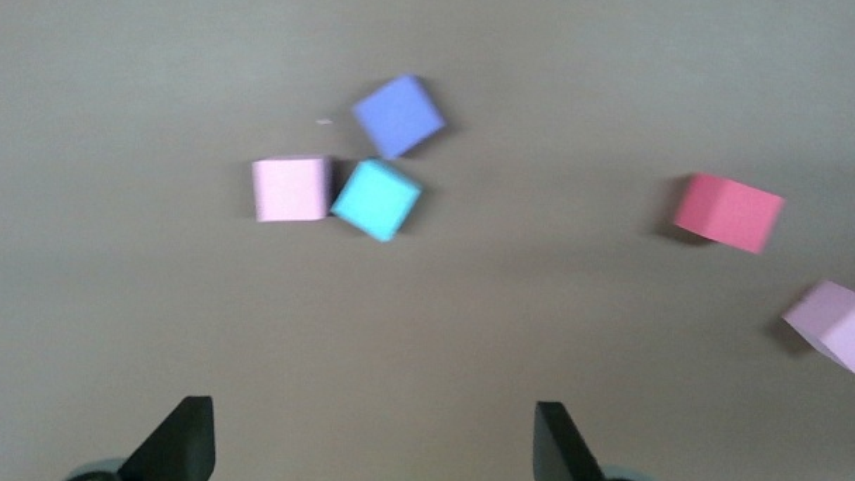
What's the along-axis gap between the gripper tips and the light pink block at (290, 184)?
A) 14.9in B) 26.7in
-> A
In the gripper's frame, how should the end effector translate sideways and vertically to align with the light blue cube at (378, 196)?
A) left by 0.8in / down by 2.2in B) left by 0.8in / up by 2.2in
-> B
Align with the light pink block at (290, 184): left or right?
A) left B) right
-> A
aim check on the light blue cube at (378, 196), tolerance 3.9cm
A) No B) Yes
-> A
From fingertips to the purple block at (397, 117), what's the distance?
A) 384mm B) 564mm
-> A
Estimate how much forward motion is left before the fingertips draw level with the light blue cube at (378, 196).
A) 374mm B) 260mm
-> A
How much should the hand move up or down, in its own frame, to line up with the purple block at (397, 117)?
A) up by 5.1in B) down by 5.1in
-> A
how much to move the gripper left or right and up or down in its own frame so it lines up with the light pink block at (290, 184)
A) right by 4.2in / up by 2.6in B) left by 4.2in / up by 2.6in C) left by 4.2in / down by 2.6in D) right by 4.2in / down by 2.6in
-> B
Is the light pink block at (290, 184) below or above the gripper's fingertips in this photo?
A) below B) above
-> B
